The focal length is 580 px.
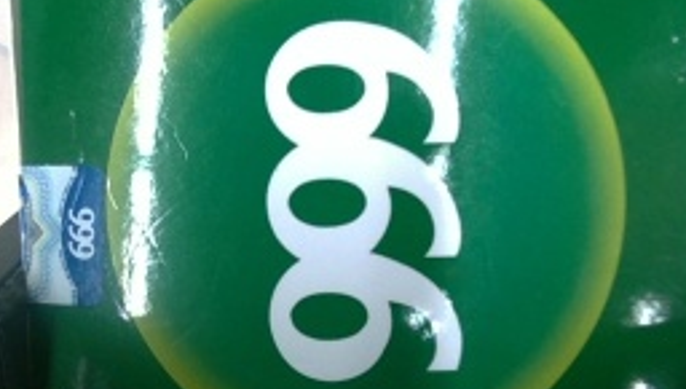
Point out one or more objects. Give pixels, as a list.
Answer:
- glossy green box (357,237)
- little blue seal sticker (62,234)

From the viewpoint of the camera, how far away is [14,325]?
67 mm

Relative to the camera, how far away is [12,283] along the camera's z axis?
6.8 cm

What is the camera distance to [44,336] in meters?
0.070

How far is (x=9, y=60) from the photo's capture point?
138mm

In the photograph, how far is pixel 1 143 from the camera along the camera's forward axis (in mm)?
137
